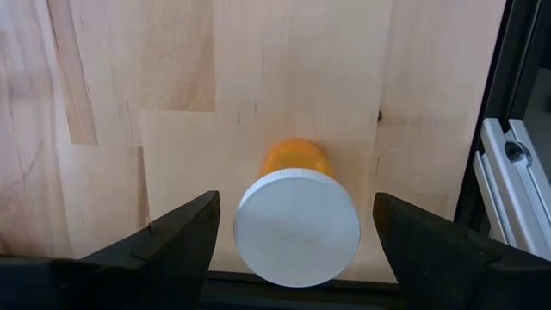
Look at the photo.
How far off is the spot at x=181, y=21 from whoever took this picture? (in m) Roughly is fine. 0.14m
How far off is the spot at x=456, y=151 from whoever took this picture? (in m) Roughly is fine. 0.15m
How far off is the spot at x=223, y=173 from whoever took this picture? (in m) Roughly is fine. 0.16m
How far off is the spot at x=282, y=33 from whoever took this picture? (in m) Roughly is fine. 0.14m
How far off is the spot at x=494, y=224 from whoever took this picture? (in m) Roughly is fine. 0.13m
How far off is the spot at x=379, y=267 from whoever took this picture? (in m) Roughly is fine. 0.17m
